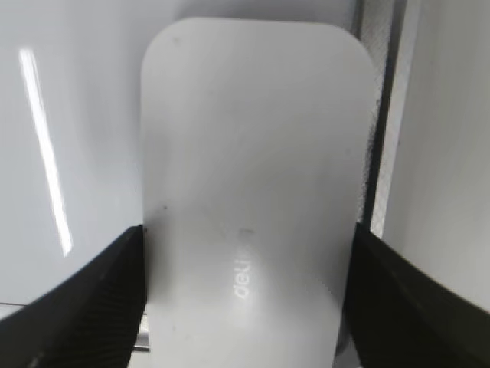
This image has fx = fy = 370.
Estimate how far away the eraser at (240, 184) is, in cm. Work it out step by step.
Actual span ~ 6.3 cm
Edges: (143, 184), (362, 184)
Span in pixels = 362 - 143 = 219 px
Depth = focal length * actual span / span in pixels = 370 * 6.3 / 219 = 10.6 cm
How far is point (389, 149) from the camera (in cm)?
13.2
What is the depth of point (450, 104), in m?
0.133
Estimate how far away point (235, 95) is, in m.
0.099
